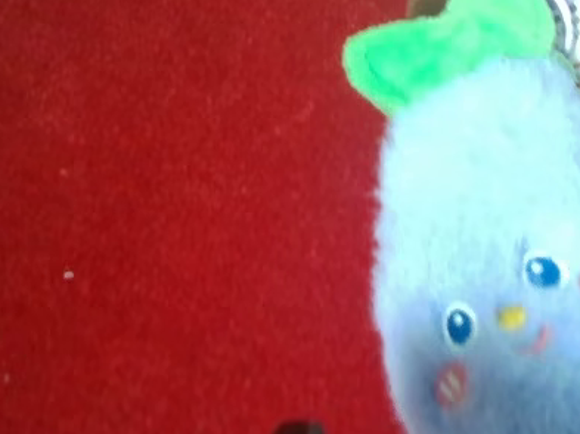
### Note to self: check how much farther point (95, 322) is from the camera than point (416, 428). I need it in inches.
2.3 inches

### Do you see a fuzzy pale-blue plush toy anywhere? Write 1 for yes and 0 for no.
1

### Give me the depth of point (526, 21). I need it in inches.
6.9 inches

